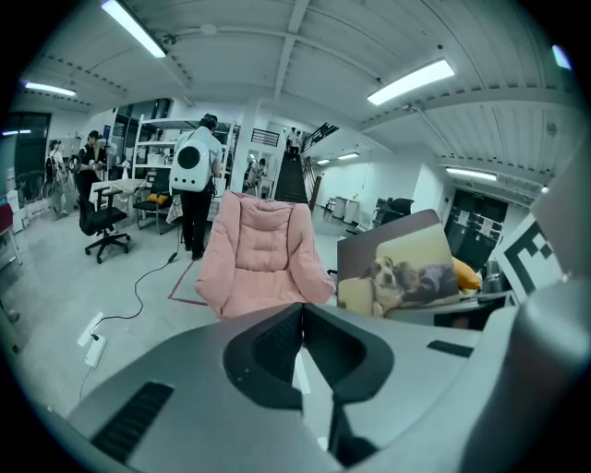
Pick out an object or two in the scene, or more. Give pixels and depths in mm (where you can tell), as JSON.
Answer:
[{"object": "dark staircase", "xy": [293, 171], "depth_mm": 5363}, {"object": "white beamed ceiling", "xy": [277, 55]}]

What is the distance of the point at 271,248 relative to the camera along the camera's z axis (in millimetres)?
936

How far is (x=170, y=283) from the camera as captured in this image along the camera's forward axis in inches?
38.33

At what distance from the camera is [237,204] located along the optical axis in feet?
2.86

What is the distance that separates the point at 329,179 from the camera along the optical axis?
5.72m

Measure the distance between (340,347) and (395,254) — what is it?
0.482ft

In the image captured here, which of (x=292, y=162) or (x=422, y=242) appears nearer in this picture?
(x=422, y=242)

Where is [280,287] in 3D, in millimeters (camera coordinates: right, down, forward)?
(-97, 295, 765)

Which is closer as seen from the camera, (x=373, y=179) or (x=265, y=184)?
(x=373, y=179)

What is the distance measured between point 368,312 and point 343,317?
116 millimetres

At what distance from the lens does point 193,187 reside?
1.02 metres

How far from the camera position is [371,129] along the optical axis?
7.851 feet

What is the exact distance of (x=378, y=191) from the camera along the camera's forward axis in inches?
139.52

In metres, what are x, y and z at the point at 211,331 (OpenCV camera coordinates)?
(-0.046, 0.052, 0.060)

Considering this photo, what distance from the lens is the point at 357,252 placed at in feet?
0.68

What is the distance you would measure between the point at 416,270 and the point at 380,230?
0.08m

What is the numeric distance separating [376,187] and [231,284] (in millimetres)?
4307

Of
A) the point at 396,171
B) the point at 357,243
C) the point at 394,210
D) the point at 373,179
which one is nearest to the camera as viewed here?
the point at 357,243
